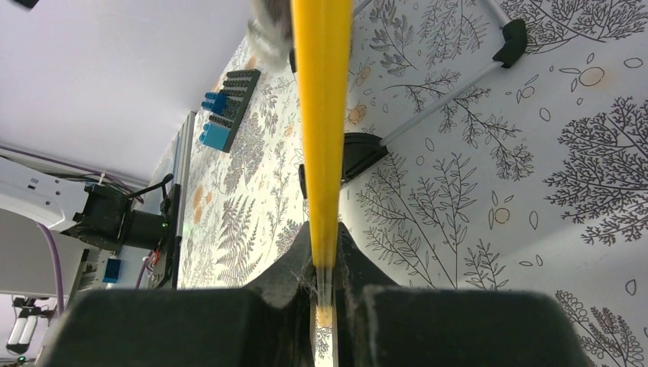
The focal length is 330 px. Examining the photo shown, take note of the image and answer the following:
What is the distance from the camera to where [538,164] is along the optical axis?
151mm

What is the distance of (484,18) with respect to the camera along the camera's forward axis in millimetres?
198

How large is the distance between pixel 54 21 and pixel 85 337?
759 millimetres

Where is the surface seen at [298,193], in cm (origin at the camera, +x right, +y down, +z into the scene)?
(-2.6, 0.5, 30.2)

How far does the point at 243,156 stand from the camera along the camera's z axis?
0.43m

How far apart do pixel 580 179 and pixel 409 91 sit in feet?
0.41

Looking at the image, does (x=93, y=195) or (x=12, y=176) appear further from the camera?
(x=93, y=195)

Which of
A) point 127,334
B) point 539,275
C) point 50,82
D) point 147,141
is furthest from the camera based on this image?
point 147,141

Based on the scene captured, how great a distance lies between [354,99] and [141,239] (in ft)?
1.51

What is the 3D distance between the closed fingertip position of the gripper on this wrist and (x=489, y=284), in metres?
0.08

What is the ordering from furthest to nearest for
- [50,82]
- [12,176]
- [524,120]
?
[50,82]
[12,176]
[524,120]

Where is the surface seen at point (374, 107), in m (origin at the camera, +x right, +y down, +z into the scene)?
(0.036, -0.062, 0.255)

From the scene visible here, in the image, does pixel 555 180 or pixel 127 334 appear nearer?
pixel 127 334

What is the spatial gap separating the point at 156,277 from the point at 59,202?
179mm

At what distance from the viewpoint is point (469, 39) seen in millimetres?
203

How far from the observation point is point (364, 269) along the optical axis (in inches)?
3.53

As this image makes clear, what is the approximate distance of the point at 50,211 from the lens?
1.463ft

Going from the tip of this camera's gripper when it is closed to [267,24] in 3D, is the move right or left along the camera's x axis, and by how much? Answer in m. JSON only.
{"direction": "left", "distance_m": 0.035}

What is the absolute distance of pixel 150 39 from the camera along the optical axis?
617 mm

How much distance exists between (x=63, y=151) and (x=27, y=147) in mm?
67

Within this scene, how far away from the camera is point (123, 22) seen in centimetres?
58.5

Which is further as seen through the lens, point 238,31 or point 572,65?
point 238,31

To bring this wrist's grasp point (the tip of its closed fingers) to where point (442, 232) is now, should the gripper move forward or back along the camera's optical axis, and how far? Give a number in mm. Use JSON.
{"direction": "forward", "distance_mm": 30}

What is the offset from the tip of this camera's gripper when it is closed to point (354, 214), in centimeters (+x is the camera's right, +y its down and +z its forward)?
(2.0, 0.1, 8.8)

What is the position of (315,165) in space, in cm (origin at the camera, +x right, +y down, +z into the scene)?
(-0.2, -0.4, 6.4)

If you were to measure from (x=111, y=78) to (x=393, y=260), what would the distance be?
713 mm

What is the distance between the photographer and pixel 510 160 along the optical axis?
162mm
